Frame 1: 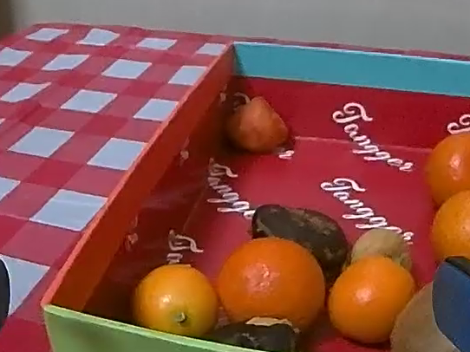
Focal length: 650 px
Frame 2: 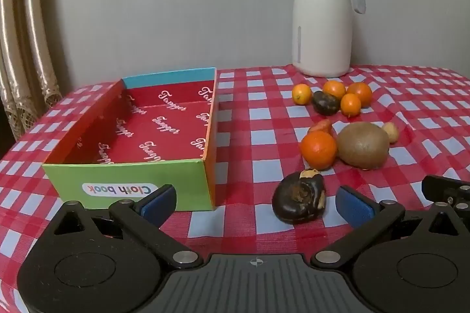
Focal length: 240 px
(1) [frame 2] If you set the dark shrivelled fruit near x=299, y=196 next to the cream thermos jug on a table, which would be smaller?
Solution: the dark shrivelled fruit
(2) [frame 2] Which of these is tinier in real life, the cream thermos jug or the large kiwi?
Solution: the large kiwi
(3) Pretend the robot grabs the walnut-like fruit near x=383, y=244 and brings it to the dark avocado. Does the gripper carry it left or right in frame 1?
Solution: left
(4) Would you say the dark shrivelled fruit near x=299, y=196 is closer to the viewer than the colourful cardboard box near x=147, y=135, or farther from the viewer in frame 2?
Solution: closer
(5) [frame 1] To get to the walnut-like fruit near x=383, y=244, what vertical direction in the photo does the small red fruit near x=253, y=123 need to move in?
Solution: down
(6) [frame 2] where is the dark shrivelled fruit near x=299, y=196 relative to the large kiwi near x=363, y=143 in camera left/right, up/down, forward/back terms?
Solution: left: 7.0 centimetres; down: 3.9 centimetres; back: 3.6 centimetres
